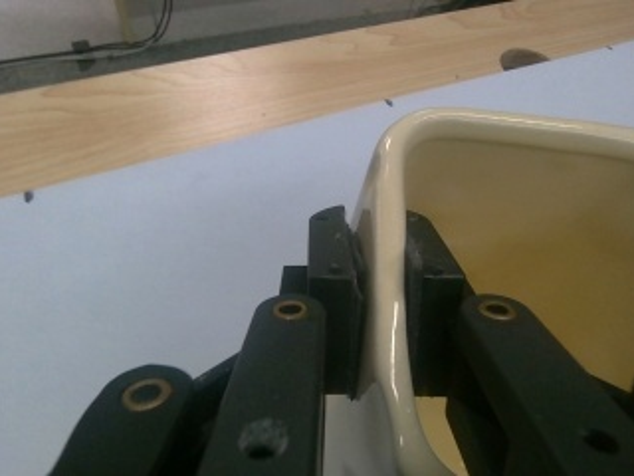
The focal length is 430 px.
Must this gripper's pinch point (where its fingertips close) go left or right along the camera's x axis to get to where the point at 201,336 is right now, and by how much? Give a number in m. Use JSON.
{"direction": "left", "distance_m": 0.058}

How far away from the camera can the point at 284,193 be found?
220 mm

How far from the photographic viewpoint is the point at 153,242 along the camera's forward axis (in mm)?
197

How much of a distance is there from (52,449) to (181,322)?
0.060 meters

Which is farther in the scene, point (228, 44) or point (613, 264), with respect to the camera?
point (228, 44)

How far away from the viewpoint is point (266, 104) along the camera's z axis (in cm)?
28.4

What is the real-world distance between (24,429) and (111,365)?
33 millimetres

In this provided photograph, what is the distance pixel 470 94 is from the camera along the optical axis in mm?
278

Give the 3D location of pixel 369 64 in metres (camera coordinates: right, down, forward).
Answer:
(0.039, -0.129, 0.318)

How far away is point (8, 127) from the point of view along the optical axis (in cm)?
25.2

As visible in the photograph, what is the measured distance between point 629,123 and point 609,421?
30.2 centimetres

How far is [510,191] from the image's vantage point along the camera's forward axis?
0.100 meters

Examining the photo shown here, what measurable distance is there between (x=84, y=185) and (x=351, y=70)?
0.198 meters

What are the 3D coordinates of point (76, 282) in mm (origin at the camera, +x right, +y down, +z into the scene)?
(-102, 19, 183)

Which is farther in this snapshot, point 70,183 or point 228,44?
point 228,44

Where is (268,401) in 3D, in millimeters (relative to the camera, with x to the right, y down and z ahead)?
(-6, 21, 54)

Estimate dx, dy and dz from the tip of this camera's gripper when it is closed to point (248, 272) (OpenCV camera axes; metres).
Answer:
(-0.041, 0.014, 0.082)

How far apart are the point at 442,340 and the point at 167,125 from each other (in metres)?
0.237

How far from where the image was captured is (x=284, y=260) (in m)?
0.199

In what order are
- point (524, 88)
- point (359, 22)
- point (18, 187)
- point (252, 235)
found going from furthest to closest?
point (359, 22)
point (524, 88)
point (18, 187)
point (252, 235)

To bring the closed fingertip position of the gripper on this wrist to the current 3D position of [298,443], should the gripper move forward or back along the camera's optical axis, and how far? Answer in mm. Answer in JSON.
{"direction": "back", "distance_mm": 63}

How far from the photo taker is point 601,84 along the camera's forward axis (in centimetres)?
29.8

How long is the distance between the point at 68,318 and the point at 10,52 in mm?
1516

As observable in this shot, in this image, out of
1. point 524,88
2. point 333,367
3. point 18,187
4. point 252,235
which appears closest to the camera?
point 333,367

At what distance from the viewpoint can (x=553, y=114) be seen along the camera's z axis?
0.276 m

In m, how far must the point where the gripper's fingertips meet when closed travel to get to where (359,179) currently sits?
0.123

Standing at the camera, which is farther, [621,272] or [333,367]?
[621,272]
